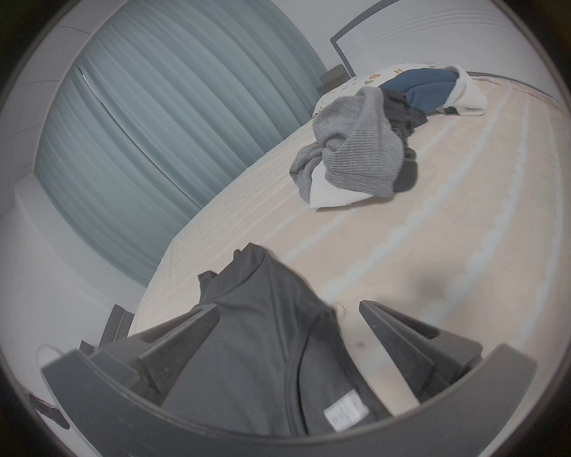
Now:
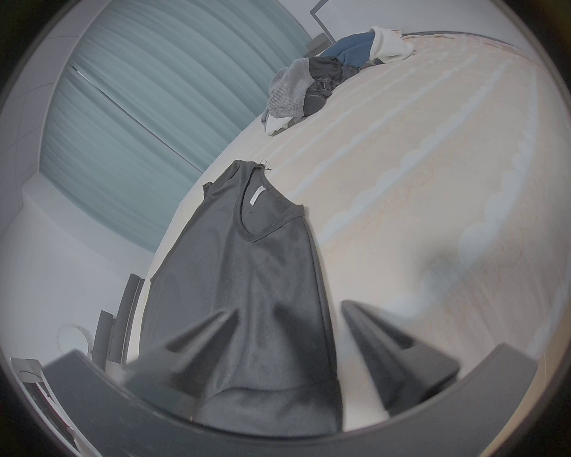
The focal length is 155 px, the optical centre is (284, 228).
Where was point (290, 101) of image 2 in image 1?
[381, 167]
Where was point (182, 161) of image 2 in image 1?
[178, 193]
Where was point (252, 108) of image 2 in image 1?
[261, 143]
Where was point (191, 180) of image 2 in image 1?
[187, 215]
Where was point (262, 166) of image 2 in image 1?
[334, 319]
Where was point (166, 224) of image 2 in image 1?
[155, 257]
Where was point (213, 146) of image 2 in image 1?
[214, 180]
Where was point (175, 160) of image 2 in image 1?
[171, 191]
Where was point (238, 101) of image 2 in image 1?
[245, 133]
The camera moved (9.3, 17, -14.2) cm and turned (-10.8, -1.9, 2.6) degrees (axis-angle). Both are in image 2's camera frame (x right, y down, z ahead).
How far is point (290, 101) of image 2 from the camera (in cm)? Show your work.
Match in image 1: (381, 167)
Lens distortion: too large to triangulate
Depth ≈ 26.8 cm
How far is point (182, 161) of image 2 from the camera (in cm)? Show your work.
Match in image 1: (178, 193)
Lens distortion: too large to triangulate
Depth ≈ 129.5 cm
